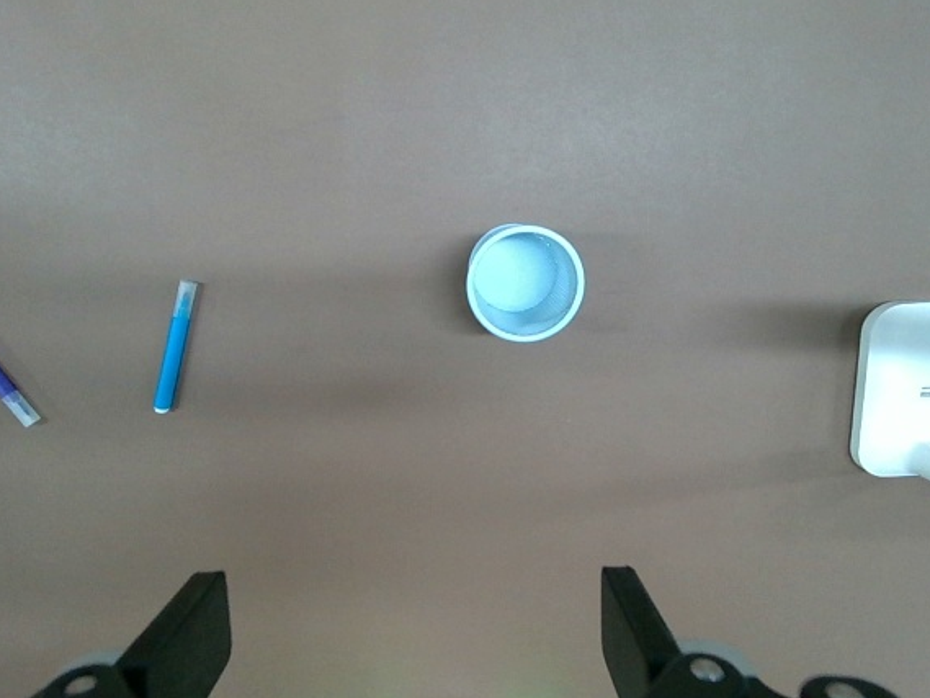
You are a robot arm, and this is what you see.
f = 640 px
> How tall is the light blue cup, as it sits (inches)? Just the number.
3.2
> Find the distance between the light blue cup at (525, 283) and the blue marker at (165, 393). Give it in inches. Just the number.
13.9
